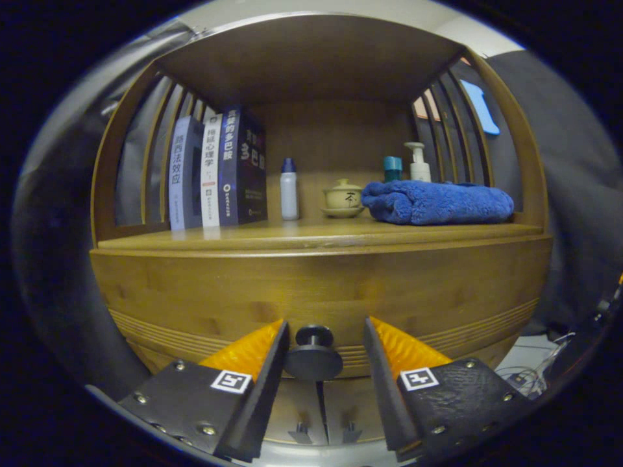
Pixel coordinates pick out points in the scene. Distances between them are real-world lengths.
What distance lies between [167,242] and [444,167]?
0.483m

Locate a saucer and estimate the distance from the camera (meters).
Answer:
[341, 213], 0.385 meters

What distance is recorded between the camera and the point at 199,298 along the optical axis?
0.137m

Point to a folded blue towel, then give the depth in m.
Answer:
[437, 202], 0.180 m

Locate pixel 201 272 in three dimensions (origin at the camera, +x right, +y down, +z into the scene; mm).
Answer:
(-79, 30, 135)

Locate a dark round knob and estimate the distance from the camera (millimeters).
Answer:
[313, 353], 104 millimeters

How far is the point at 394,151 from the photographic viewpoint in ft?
1.563

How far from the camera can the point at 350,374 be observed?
0.138m

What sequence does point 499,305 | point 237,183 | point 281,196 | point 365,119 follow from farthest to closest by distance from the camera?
point 365,119, point 281,196, point 237,183, point 499,305

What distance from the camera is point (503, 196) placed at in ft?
0.584

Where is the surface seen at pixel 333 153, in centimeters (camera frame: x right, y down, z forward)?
(5.1, -22.5, 48.4)

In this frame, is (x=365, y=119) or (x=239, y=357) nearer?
(x=239, y=357)

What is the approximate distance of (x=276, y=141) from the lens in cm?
48.6

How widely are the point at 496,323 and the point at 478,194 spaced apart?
0.162 m

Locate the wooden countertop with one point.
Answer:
(309,235)

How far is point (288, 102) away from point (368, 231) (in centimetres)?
52.2

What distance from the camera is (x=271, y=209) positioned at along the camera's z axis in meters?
0.503

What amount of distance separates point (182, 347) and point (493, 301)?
0.297m

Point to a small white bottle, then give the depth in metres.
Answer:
[289,190], 0.392 metres

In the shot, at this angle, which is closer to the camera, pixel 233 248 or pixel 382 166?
pixel 233 248

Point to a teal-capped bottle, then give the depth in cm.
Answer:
(393, 168), 39.6 cm

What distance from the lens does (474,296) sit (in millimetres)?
129

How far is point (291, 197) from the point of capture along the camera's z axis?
15.54 inches
